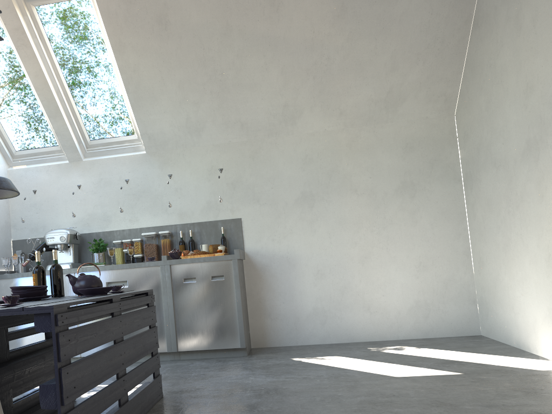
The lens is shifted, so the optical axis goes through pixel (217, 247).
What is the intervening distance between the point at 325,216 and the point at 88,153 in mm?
2926

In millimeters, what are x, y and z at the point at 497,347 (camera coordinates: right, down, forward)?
(2526, 907, 4269)

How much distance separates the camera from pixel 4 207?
5727mm

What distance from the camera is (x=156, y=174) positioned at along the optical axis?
5.57 meters

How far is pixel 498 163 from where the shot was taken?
418 cm

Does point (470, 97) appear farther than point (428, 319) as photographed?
No

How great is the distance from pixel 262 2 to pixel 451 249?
10.3 ft

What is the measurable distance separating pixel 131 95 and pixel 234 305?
2500 millimetres

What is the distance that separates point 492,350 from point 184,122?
3778 millimetres

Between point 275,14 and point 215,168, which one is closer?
point 275,14

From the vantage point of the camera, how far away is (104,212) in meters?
5.64

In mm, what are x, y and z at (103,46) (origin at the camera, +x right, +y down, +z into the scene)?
(-1163, -2090, 4900)

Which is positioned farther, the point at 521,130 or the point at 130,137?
the point at 130,137

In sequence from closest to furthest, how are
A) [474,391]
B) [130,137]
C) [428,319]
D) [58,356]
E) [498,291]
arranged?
1. [58,356]
2. [474,391]
3. [498,291]
4. [428,319]
5. [130,137]

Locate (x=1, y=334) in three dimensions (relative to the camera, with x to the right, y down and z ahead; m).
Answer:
(-1.33, 0.53, 2.89)

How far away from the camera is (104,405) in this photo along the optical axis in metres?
2.45

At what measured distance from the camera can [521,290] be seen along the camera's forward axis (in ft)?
13.1

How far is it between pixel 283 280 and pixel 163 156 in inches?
78.7

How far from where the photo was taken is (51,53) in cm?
496

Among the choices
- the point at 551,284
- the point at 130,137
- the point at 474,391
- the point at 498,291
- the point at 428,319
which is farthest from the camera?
the point at 130,137

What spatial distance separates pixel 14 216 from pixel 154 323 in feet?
10.7

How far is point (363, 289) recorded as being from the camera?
203 inches

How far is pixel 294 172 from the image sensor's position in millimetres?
5320
